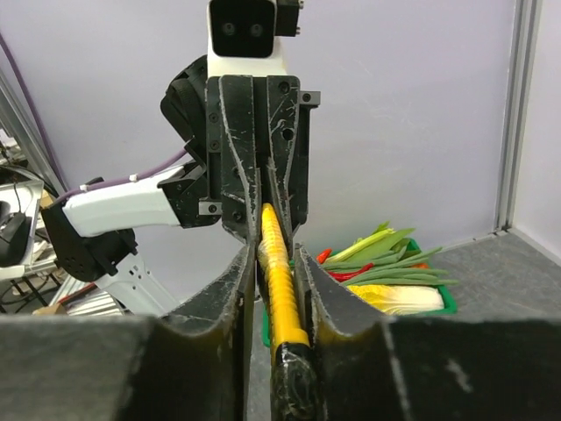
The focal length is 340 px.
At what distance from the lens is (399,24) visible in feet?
2.17

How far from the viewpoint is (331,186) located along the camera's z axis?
0.81 m

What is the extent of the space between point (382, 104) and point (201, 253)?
553 millimetres

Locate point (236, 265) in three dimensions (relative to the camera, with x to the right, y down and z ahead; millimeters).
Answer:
(-15, 19, 118)

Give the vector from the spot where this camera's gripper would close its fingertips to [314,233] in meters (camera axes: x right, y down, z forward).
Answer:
(0.091, 0.039, 0.721)

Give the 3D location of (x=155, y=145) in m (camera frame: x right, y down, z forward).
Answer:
(-0.258, -0.138, 0.715)

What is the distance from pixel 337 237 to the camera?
88.1cm

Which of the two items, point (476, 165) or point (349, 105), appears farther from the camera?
point (476, 165)

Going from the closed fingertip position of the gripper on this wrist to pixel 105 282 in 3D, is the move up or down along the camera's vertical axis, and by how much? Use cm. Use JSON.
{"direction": "down", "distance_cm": 8.2}

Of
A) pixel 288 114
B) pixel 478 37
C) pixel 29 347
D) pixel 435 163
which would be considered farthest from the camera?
pixel 435 163

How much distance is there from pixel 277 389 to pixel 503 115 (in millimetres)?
904

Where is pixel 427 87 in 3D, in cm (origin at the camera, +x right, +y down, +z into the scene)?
(31.7, -26.4, 72.7)

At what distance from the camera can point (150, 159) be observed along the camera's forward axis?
0.73m

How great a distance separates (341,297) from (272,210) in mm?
92

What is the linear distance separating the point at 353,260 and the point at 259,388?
12.51 inches

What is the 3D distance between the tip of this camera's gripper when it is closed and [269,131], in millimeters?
92

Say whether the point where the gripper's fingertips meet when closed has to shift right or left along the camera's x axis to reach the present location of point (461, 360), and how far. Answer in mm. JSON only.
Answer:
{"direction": "right", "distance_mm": 19}

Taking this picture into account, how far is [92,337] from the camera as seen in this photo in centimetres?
3.3

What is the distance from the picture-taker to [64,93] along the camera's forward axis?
64.8 centimetres

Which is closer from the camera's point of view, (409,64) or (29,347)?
(29,347)

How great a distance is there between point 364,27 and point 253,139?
1.902 feet

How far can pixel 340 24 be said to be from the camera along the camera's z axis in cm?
65.1

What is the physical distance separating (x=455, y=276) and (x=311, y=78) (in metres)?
0.54

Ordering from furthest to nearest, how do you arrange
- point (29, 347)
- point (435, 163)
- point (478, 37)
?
point (435, 163), point (478, 37), point (29, 347)

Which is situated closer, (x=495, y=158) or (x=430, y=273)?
(x=430, y=273)

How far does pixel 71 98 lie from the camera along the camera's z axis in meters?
0.65

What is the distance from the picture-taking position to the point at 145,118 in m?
0.69
